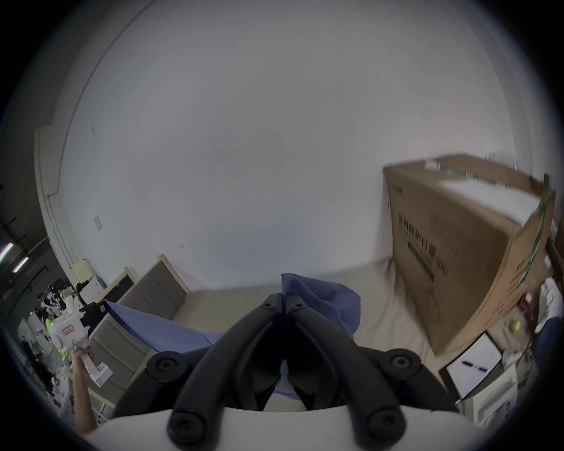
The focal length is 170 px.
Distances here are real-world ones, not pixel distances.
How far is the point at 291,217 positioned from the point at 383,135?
22.66 inches

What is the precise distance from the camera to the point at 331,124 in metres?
0.597

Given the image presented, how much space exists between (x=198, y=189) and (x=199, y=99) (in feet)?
1.565

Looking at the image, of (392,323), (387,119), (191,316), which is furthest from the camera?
(191,316)

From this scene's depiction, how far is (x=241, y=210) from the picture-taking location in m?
0.830

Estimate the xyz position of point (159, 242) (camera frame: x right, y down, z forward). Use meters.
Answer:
(-0.918, 0.124, 1.039)

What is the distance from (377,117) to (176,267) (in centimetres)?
156.2

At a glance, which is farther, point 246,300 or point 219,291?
point 219,291

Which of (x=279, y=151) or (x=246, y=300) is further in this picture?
(x=246, y=300)

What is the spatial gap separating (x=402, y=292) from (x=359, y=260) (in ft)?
1.022

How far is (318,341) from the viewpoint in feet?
0.198

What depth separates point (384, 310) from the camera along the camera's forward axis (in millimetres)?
541

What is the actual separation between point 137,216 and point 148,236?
0.179 metres

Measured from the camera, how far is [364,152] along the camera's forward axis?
622mm

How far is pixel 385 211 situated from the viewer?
0.714 metres

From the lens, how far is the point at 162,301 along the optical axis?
0.919m

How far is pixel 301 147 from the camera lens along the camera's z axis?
660 mm

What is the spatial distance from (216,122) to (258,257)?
29.47 inches

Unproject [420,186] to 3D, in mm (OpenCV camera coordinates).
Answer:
(416, -120, 379)

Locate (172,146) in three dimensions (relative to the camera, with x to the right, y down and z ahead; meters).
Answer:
(-0.599, -0.434, 0.724)

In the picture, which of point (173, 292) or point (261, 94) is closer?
point (261, 94)

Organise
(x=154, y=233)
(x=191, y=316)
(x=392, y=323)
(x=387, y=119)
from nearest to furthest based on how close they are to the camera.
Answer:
(x=392, y=323), (x=387, y=119), (x=191, y=316), (x=154, y=233)

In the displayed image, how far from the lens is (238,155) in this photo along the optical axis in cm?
71.2
